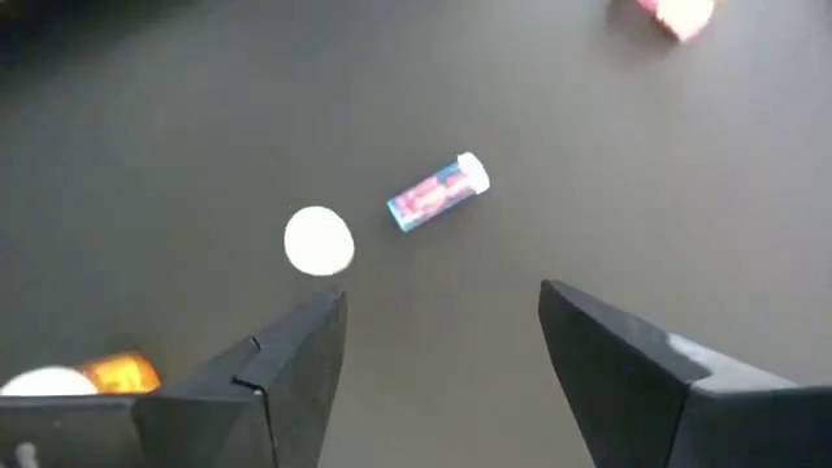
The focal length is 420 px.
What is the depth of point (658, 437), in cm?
6.4
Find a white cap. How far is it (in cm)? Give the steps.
Pixel: (472, 168)
Edges: (464, 154), (485, 189)
Apparent size = √((485 − 464)² + (189 − 154)²) = 41 px
Real size ≈ 2.6 cm
Distance = focal length × real size ÷ apparent size = 420 × 2.6 ÷ 41 = 26.6 cm
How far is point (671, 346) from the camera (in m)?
0.069
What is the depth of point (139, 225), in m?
0.270
